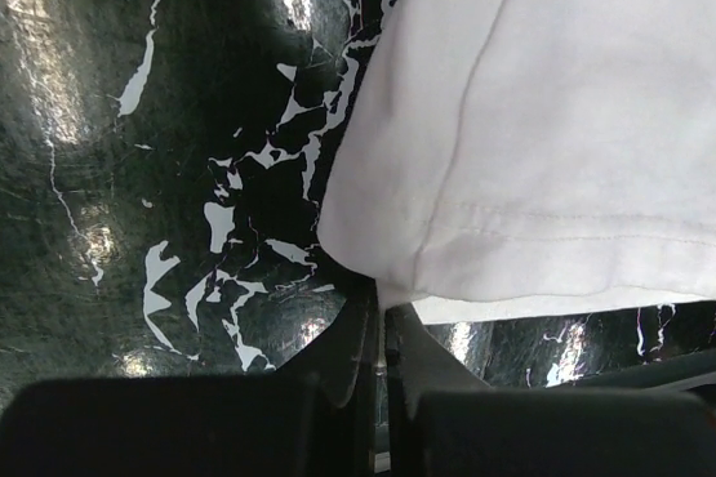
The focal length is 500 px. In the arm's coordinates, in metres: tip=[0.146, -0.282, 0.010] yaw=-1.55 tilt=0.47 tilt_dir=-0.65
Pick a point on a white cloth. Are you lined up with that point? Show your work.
White cloth: at (572, 139)
Where the gripper would land: (382, 300)
Error right in the image ≈ 0.049 m
Error up in the image ≈ 0.048 m
Image right, in the arm's axes = (cos(yaw), sin(yaw)) = (cos(-1.55), sin(-1.55)) = (0.021, -1.000)
Image up, in the arm's axes = (-sin(yaw), cos(yaw)) = (1.000, 0.021)
Move = error right * image right + error up * image up = 0.049 * (0.021, -1.000) + 0.048 * (1.000, 0.021) = (0.049, -0.048) m
New position = tip + move = (0.146, -0.282) + (0.049, -0.048) = (0.195, -0.330) m
Length of the move = sqrt(0.049^2 + (-0.048)^2) = 0.069 m
Lined up (within 0.02 m)? 0.069 >= 0.02, so no
